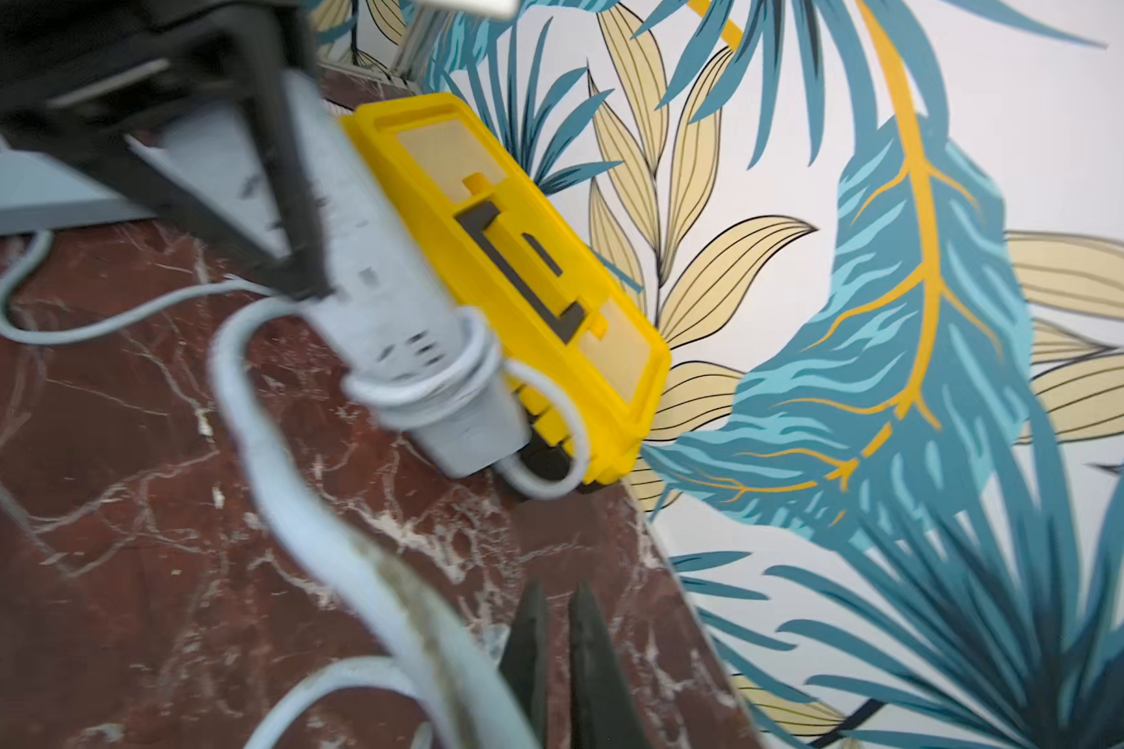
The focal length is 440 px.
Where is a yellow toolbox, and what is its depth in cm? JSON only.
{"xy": [542, 306], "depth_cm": 36.7}
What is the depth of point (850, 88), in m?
0.41
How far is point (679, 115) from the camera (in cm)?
50.7
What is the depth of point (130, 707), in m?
0.25
